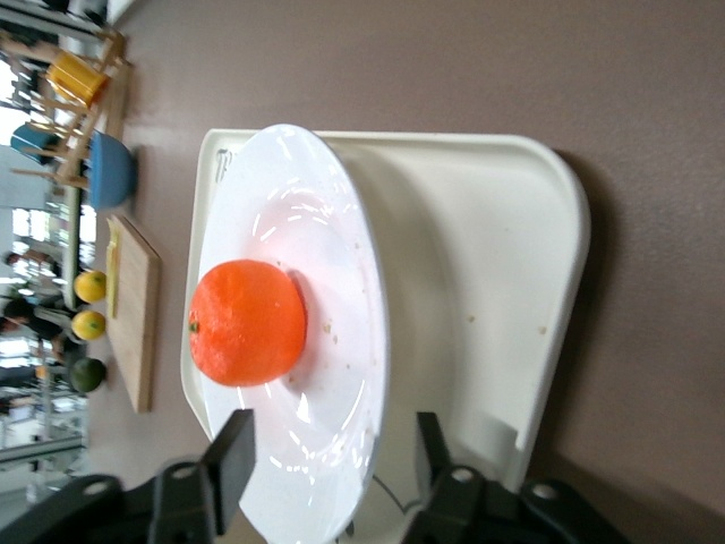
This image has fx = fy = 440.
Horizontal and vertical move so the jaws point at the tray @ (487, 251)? 57 mm to the right and 68 mm up
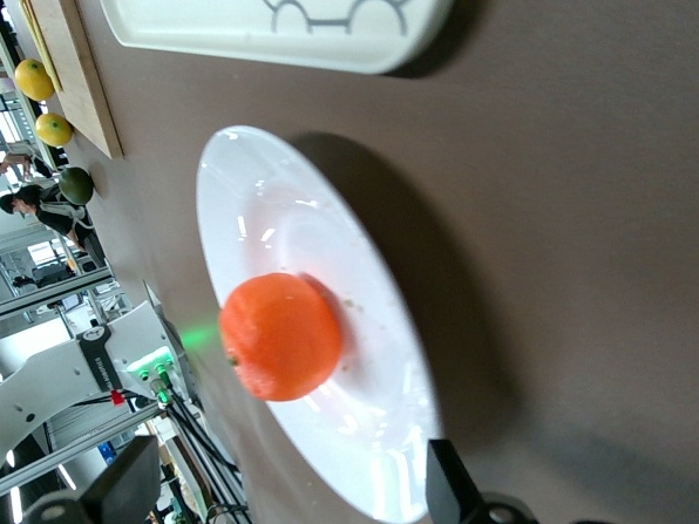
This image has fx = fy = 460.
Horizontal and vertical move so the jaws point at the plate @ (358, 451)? 30 mm to the right and 48 mm down
